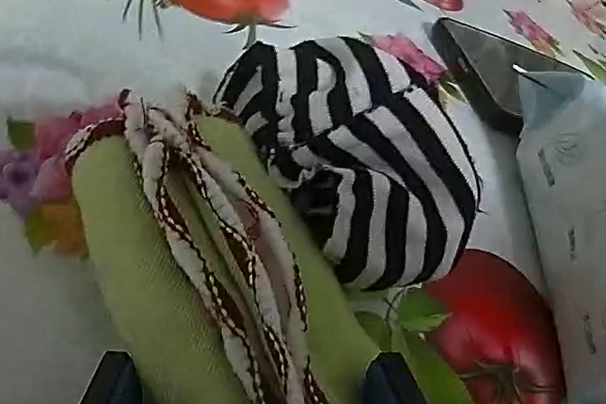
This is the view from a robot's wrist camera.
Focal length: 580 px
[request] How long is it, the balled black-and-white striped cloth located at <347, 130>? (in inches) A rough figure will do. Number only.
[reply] 3
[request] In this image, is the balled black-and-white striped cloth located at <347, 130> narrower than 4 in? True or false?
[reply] true
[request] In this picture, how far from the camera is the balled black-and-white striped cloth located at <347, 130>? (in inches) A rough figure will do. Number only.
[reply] 5
